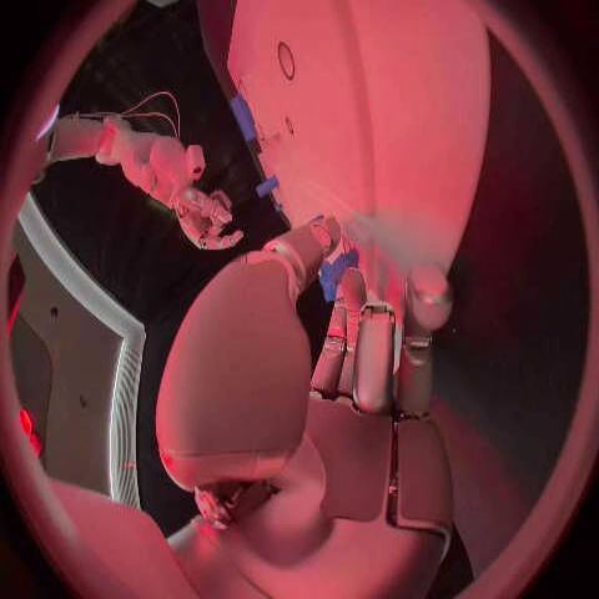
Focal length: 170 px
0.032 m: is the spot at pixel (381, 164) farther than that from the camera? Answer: yes
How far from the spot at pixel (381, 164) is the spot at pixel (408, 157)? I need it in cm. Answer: 1.7 cm
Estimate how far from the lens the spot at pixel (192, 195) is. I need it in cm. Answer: 26.0 cm
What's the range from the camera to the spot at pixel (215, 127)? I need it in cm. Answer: 42.1 cm
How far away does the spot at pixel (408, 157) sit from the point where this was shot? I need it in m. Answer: 0.050 m
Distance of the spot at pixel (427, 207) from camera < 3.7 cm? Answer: no
